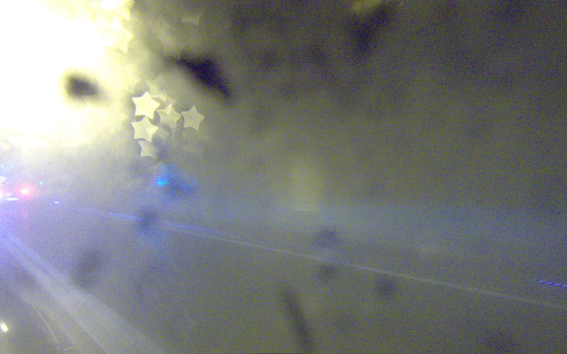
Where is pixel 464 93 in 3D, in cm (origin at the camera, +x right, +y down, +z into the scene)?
(339, -147, 539)

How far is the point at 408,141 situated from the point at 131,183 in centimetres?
1390

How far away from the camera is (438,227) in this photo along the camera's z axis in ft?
18.4

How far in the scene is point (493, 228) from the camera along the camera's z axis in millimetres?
5041

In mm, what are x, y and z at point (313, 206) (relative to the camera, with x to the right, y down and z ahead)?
(894, 753, 7570)

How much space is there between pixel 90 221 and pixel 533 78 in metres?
13.0

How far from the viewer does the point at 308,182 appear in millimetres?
7762

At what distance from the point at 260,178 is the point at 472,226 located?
5.58m

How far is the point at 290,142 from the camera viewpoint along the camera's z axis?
815cm

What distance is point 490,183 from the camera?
204 inches

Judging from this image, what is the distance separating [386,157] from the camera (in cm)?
642

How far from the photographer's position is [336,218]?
23.2 ft

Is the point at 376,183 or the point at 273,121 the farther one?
the point at 273,121

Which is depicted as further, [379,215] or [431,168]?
[379,215]

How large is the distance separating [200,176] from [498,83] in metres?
9.22

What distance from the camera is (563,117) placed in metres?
4.57

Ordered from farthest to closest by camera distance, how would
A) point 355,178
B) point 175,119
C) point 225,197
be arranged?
point 175,119
point 225,197
point 355,178

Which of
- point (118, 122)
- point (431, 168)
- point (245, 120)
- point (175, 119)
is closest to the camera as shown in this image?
point (431, 168)

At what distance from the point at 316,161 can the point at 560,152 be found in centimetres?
456

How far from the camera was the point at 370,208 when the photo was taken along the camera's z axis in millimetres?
6563

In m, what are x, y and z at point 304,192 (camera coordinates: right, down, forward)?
(0.67, 0.42, 7.85)

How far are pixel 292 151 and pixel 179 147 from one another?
5871 mm

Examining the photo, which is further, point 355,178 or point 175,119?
point 175,119
